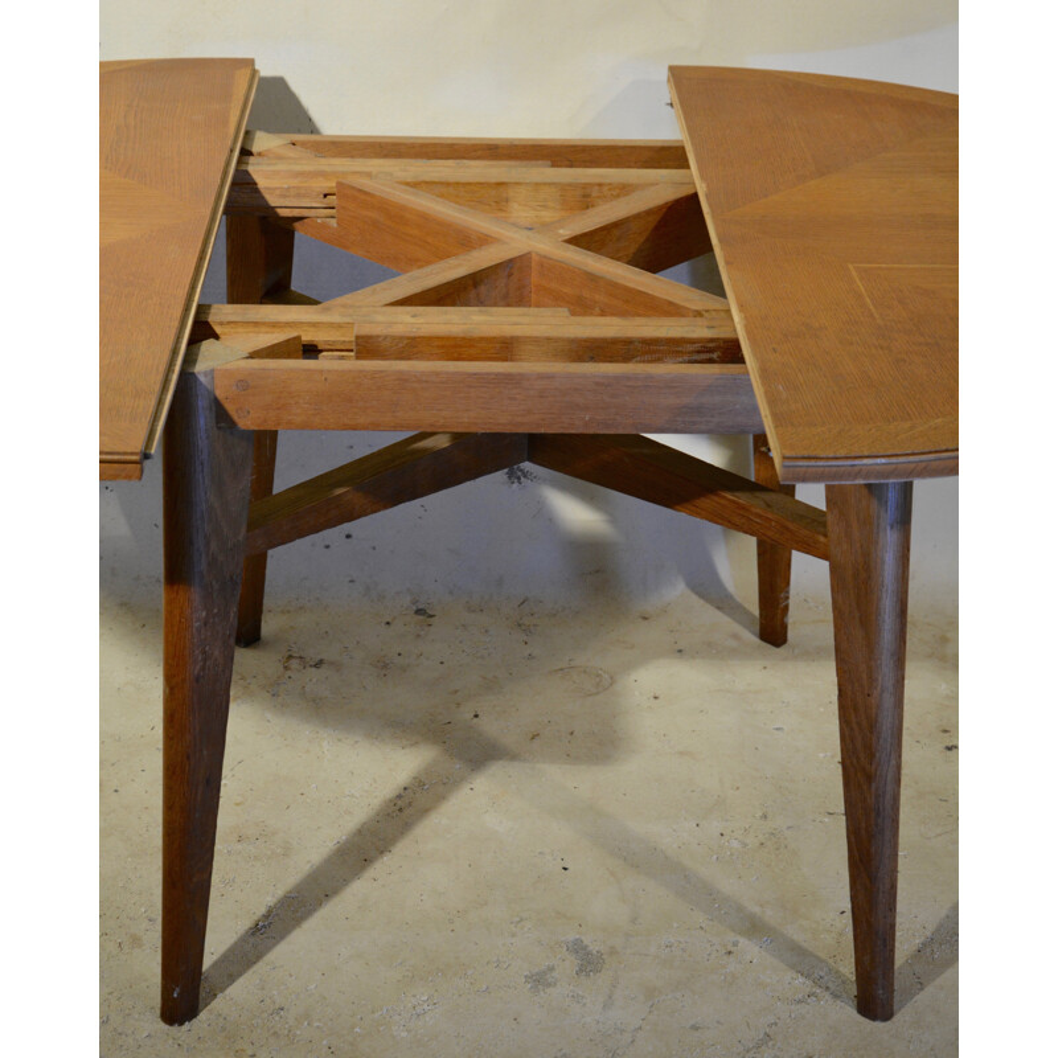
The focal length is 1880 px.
The z-distance from the camera to point <196, 624> is 218 cm.
A string stretched from point <815, 225> to point <196, 624> would measure 90 cm.
The segment joining the wooden slat at <489, 396> and the tapered wooden leg at <193, 668> has a length of 49 cm.
Seen from the camera, of point <605, 154> and the wooden slat at <489, 396> the further one is point <605, 154>.
